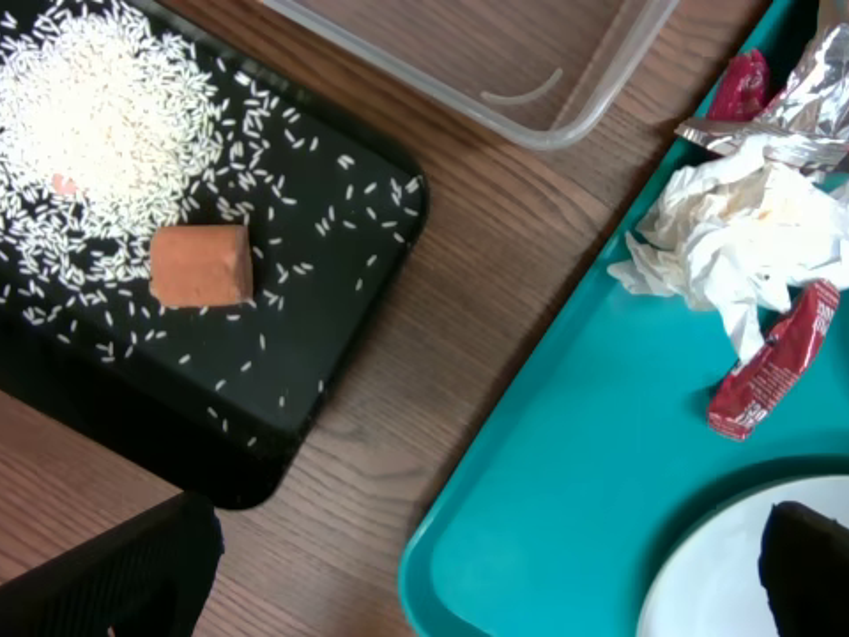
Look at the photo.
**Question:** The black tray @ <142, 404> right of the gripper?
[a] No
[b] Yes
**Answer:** a

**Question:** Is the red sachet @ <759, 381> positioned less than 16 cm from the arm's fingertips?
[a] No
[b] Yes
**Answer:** a

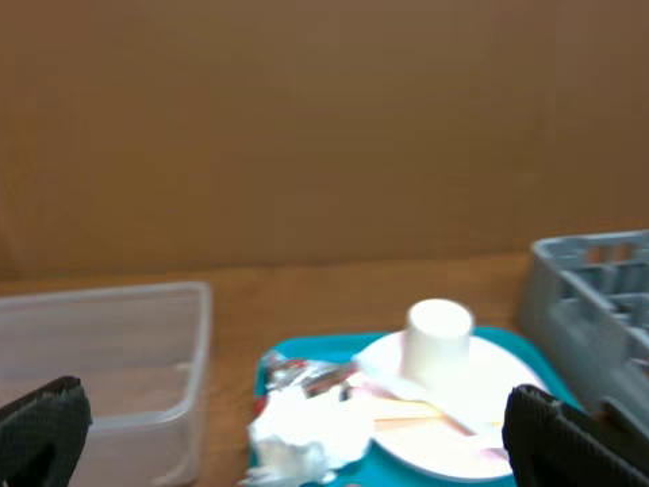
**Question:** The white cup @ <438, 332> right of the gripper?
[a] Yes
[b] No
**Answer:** a

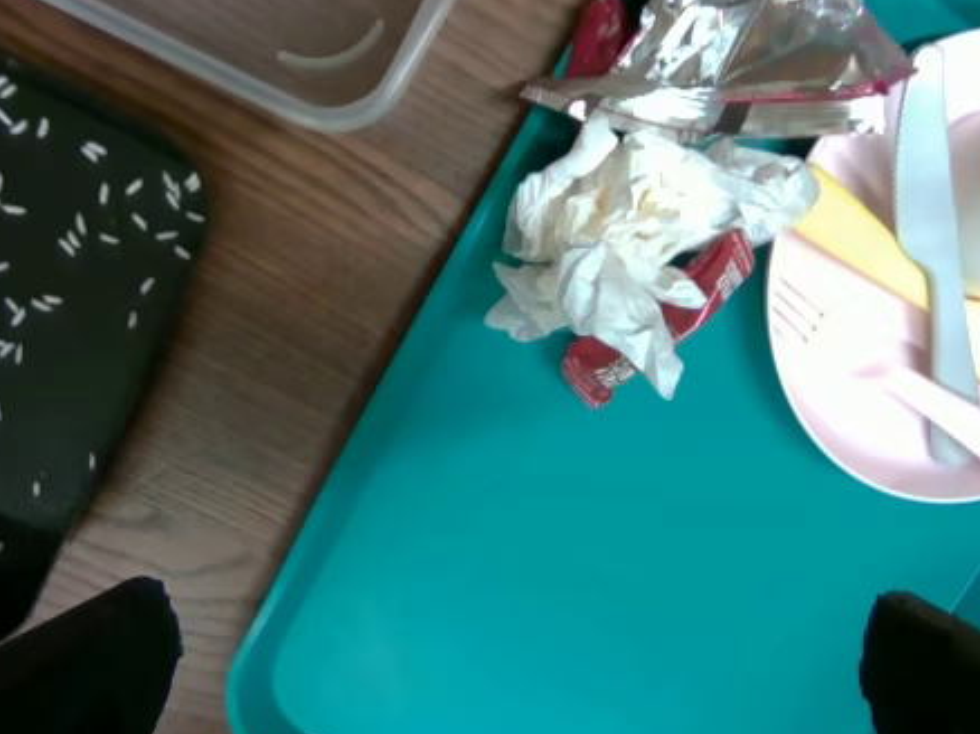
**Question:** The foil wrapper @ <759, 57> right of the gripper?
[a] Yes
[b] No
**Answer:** a

